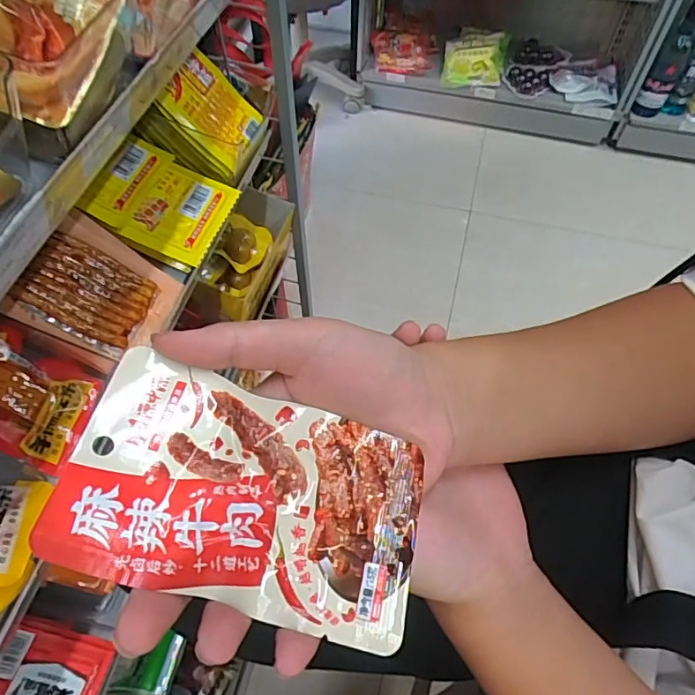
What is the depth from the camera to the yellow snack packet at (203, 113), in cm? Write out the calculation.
Edges: (172, 78), (249, 153)
Real size across the view ≈ 9.3 cm
Size in the image = √((249 - 172)² + (153 - 78)²) = 107 px
Focal length ≈ 530 px
Depth = focal length · real size / size in the image = 530 · 9.3 / 107 = 46.1 cm
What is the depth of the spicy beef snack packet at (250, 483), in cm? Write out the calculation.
Edges: (67, 456), (412, 564)
Real size across the view ≈ 14.7 cm
Size in the image = √((412 - 67)² + (564 - 456)²) = 362 px
Depth = focal length · real size / size in the image = 530 · 14.7 / 362 = 21.5 cm
